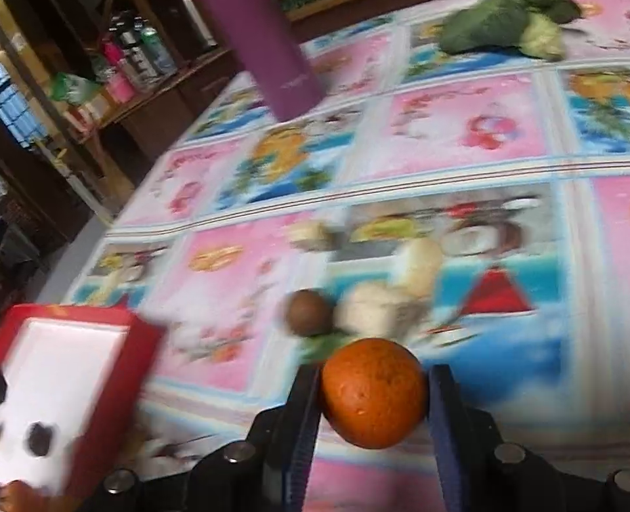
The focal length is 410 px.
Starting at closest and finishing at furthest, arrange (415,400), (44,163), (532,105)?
(415,400) < (532,105) < (44,163)

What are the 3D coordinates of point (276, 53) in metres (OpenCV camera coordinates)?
(-0.042, -0.196, 0.357)

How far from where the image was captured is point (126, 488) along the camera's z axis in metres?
0.066

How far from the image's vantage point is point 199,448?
7.10 inches

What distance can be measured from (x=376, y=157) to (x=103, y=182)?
223.7 cm

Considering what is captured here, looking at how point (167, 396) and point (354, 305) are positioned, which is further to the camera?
point (167, 396)

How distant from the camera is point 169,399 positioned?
21.4 cm

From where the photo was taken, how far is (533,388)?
4.95 inches

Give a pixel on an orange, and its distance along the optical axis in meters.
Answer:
(373, 392), 0.103 meters

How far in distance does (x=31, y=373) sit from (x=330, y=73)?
456mm

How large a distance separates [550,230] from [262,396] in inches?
6.29

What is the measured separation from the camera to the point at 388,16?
449 mm

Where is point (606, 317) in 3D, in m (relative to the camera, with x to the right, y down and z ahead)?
(0.113, 0.023, 0.127)

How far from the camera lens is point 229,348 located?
21.8cm

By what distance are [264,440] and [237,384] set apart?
4.66 inches

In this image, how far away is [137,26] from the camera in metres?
1.468

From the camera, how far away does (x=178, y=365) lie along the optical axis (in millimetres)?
230

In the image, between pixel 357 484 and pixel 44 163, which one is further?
pixel 44 163
